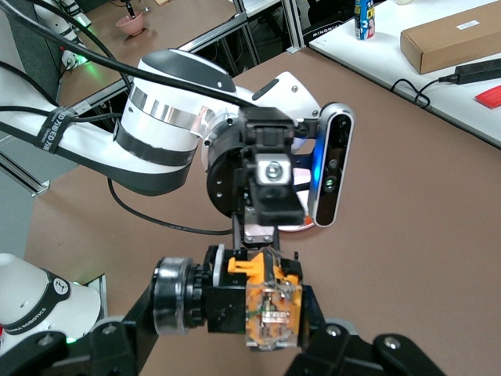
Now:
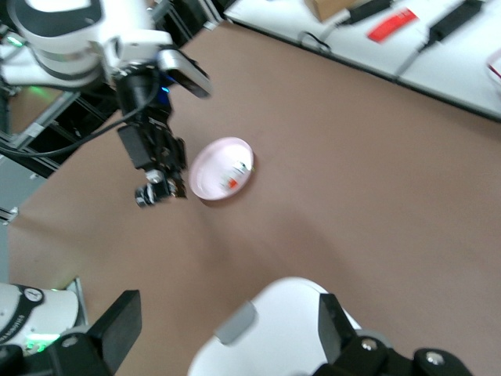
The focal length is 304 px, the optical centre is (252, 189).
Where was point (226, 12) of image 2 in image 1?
[311, 41]
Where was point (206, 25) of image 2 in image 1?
[288, 49]
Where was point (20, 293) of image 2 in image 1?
[48, 281]
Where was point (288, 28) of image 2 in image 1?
[380, 71]
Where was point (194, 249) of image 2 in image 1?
hidden
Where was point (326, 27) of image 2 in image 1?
[426, 79]
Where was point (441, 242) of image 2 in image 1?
out of view
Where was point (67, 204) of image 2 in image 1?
[105, 192]
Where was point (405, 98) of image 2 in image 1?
out of view
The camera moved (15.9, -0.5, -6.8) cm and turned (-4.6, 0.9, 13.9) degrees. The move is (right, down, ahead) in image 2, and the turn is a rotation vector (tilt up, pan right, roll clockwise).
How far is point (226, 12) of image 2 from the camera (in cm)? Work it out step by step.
Same point in image 1: (311, 41)
Lens distortion: small
Without the rotation = (311, 41) rotated by (4.6, -0.9, -13.9) degrees = (267, 0)
Parallax in x = 267 - 226 = 41 px
Pixels from centre = 267 - 252 = 15 px
Depth = (focal length * move right - pixels from centre * move ahead) / parallax = (304 * 15.9 - 15 * (-6.8)) / 41 = (4833.6 - (-102)) / 41 = 4935.6 / 41 = 120.4 cm
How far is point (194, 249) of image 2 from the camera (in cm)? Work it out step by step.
Same point in image 1: hidden, so can't triangulate
Estimated depth ~ 70.9 cm
